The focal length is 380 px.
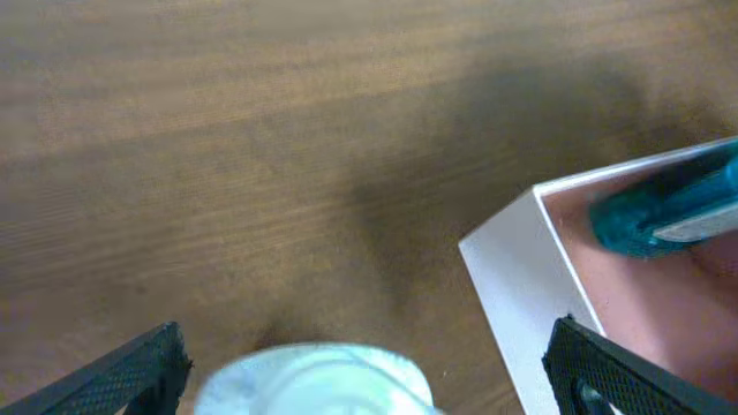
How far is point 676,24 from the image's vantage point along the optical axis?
421 mm

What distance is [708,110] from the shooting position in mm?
372

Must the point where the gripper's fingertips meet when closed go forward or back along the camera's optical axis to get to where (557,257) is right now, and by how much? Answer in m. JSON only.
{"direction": "forward", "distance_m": 0.081}

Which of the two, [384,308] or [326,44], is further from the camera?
[326,44]

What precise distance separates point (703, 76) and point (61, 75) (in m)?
0.59

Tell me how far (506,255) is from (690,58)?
14.88 inches

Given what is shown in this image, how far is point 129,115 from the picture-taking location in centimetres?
26.8

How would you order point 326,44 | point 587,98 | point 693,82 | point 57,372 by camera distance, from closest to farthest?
1. point 57,372
2. point 326,44
3. point 587,98
4. point 693,82

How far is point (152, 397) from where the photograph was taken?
8.2 cm

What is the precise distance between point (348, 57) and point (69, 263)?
252 mm

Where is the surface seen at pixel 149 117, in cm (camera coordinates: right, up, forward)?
(-16.1, 6.6, 27.0)

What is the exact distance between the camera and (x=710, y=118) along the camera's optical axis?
14.50 inches

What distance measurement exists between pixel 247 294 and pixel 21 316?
123 millimetres

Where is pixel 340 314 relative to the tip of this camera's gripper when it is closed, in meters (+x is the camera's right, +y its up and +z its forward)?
(-0.018, -0.033, 0.142)

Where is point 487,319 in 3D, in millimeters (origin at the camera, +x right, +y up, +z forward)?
(79, -75, 251)

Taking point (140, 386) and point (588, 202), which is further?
point (588, 202)

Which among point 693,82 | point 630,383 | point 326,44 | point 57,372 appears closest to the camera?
point 630,383

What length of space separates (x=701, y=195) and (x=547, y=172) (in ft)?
0.35

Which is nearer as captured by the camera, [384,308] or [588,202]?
[384,308]

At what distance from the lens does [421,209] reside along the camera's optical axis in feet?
0.91

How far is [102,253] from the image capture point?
0.751 feet

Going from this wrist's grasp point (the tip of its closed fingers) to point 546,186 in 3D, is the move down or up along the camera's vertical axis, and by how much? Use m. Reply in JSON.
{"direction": "up", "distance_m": 0.045}

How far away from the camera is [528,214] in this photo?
18.9cm

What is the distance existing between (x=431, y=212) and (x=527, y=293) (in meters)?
0.09

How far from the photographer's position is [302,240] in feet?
0.83

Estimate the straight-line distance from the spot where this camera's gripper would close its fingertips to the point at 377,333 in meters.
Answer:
0.15

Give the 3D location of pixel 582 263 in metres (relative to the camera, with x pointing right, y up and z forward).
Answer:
(0.160, -0.041, 0.279)
